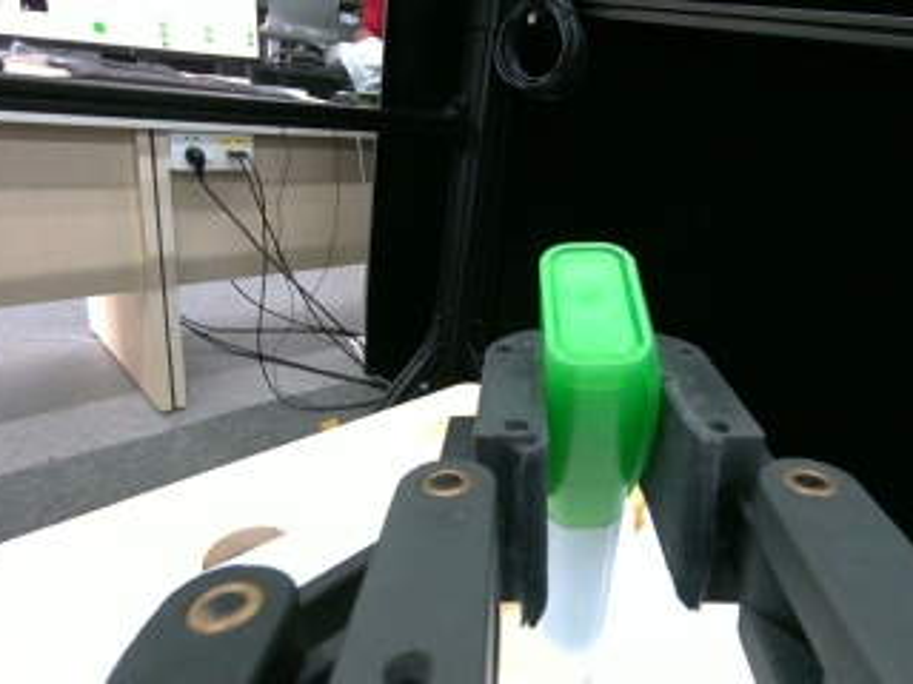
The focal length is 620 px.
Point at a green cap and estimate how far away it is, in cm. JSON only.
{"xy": [600, 346], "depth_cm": 8.9}
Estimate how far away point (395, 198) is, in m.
1.402
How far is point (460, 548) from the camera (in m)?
0.060
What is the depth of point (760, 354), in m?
1.052
